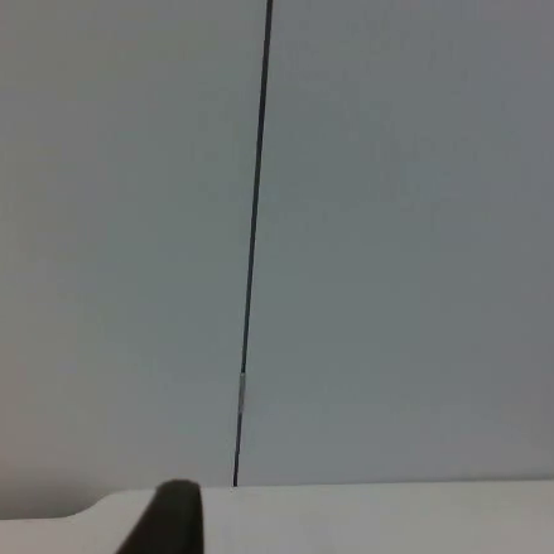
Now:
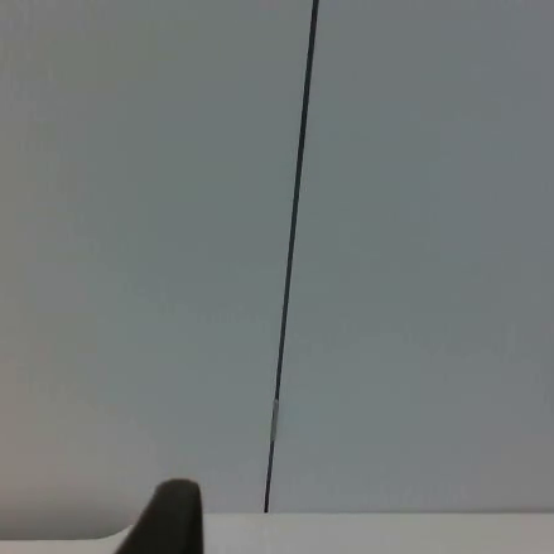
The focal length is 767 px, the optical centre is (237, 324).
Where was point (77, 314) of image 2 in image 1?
[34, 288]
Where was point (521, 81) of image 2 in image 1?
[490, 42]
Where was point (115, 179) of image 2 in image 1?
[70, 146]
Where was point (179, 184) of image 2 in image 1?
[138, 151]
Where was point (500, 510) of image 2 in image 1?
[469, 480]
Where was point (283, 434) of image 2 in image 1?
[250, 408]
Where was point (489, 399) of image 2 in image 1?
[457, 370]
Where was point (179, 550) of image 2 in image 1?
on the gripper
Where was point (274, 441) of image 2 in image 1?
[242, 415]
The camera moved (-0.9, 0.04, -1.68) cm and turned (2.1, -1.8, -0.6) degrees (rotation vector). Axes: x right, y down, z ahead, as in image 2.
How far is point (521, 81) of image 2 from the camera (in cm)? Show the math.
Match in image 1: (490, 42)
Lens distortion: small
With the camera's turn undone = (490, 42) rotated by (-2.1, 1.8, 0.6) degrees = (516, 73)
Disparity in y = 73 - 81 = -8 px, too small to triangulate
Depth by eye ≈ 52.9 cm
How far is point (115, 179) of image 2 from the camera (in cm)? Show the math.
Match in image 1: (70, 146)
Lens distortion: small
With the camera's turn undone = (70, 146) rotated by (-2.1, 1.8, 0.6) degrees = (98, 175)
Disparity in x = 98 - 115 = -17 px
Pixels from centre = 98 - 237 = -139 px
Depth = (focal length · move right - pixels from centre · move ahead) / disparity = (767 · (-0.9) - (-139) · (-1.68)) / (-17) = (-690.3 - 233.52) / (-17) = -923.82 / (-17) = 54.3 cm
